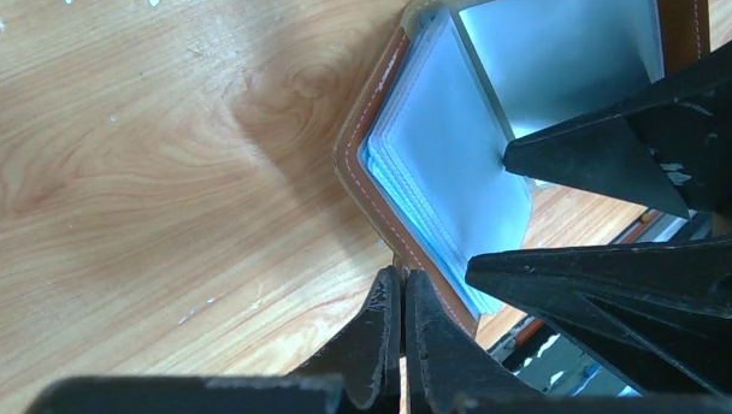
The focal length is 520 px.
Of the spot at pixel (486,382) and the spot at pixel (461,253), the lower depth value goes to the spot at pixel (486,382).
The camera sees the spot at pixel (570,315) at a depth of 155 mm.
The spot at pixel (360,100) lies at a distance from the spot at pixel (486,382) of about 94 mm.
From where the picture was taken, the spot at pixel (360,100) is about 148 mm away.
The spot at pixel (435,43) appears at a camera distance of 158 mm.
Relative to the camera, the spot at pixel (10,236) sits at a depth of 134 mm.
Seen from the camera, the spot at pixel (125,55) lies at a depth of 134 mm.
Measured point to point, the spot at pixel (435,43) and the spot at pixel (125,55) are 85 mm apart.
